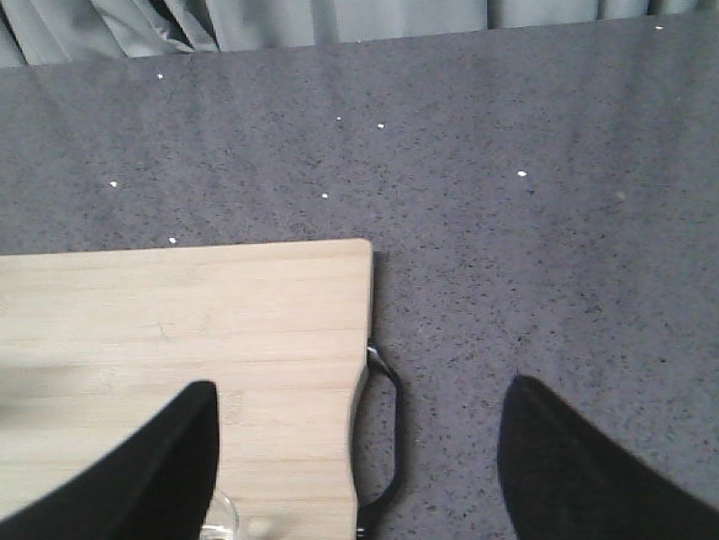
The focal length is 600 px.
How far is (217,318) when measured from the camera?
37.9 centimetres

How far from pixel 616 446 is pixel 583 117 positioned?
1.558ft

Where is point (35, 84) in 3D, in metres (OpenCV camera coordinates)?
(-0.356, -0.204, 0.670)

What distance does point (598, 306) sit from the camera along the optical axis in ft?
1.229

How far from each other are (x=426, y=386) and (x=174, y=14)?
0.505 metres

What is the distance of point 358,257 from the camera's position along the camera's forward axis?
40.0cm

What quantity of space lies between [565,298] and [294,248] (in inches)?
7.12

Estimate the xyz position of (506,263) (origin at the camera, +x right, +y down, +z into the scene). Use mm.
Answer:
(99, -5, 408)

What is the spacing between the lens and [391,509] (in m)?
0.303

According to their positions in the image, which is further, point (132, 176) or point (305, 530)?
point (132, 176)

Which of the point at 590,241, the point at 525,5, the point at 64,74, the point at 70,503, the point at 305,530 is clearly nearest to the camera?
the point at 70,503

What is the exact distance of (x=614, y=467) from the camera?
0.083 meters

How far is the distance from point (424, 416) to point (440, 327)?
0.063m

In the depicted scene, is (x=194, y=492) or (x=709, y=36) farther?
(x=709, y=36)

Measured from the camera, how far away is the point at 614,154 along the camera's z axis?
474 mm

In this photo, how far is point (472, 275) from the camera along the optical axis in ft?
1.323

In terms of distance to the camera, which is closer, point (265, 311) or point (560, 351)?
point (560, 351)

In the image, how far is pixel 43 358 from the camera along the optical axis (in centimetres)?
37.3

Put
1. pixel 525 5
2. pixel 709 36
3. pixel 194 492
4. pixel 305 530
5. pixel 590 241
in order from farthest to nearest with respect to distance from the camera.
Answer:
1. pixel 525 5
2. pixel 709 36
3. pixel 590 241
4. pixel 305 530
5. pixel 194 492

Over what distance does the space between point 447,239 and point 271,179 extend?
0.164m

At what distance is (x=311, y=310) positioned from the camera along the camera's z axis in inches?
14.73

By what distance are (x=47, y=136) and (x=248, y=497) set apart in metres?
0.452

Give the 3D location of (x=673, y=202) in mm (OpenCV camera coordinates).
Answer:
(224, -48, 429)
